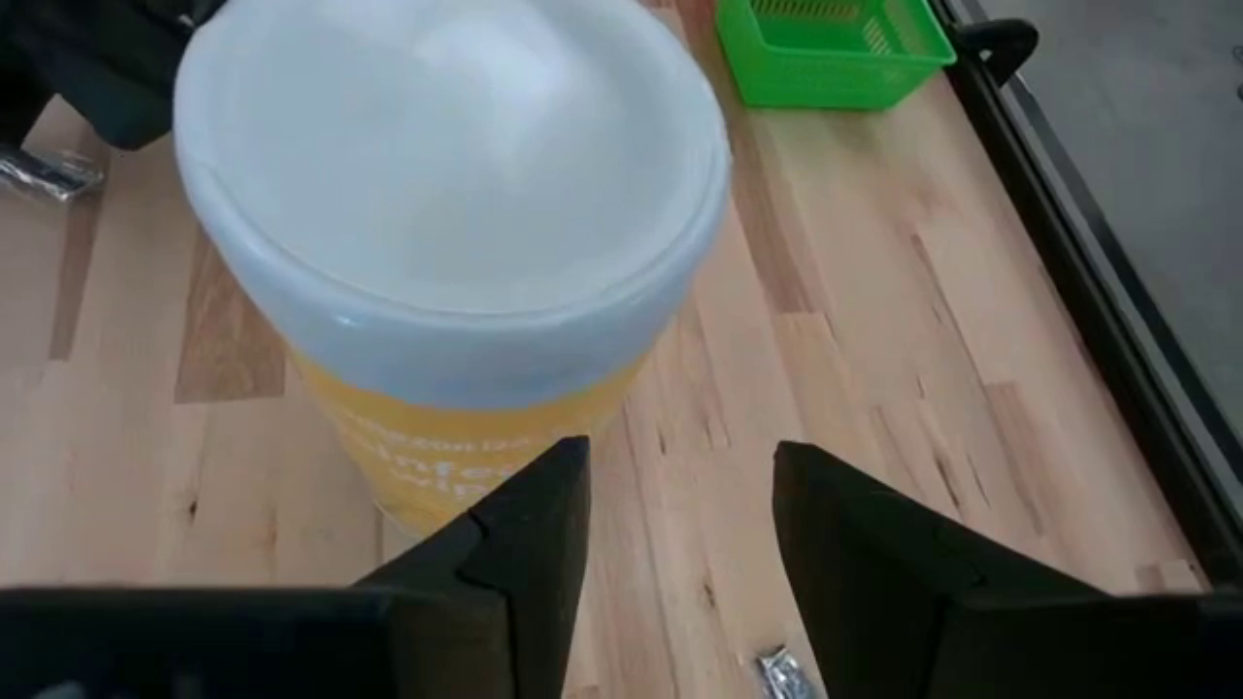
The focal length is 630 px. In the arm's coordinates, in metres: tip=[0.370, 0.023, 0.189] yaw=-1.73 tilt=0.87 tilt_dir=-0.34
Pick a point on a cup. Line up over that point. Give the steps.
Cup: at (455, 156)
Spot straight below the gripper: (556, 599)
Error right in the picture: about -0.045 m
Error up in the picture: about 0.053 m
Picture right, in the arm's axes = (cos(yaw), sin(yaw)) = (cos(-1.73), sin(-1.73)) = (-0.159, -0.987)
Picture up, in the arm's axes = (-sin(yaw), cos(yaw)) = (0.987, -0.159)
Move = error right * picture right + error up * picture up = -0.045 * (-0.159, -0.987) + 0.053 * (0.987, -0.159) = (0.059, 0.036) m
New position = tip + move = (0.370, 0.023) + (0.059, 0.036) = (0.429, 0.059) m
Length of the move = sqrt(0.059^2 + 0.036^2) = 0.069 m
Lined up before the move (within 0.02 m)? 0.069 >= 0.02, so no
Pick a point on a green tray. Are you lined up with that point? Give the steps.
Green tray: at (843, 55)
Spot straight below the gripper: (556, 599)
Error right in the picture: about 0.166 m
Error up in the picture: about 0.333 m
Picture right, in the arm's axes = (cos(yaw), sin(yaw)) = (cos(-1.73), sin(-1.73)) = (-0.159, -0.987)
Picture up, in the arm's axes = (-sin(yaw), cos(yaw)) = (0.987, -0.159)
Move = error right * picture right + error up * picture up = 0.166 * (-0.159, -0.987) + 0.333 * (0.987, -0.159) = (0.302, -0.217) m
New position = tip + move = (0.370, 0.023) + (0.302, -0.217) = (0.672, -0.194) m
Length of the move = sqrt(0.302^2 + (-0.217)^2) = 0.372 m
Lined up (within 0.02 m)? 0.372 >= 0.02, so no
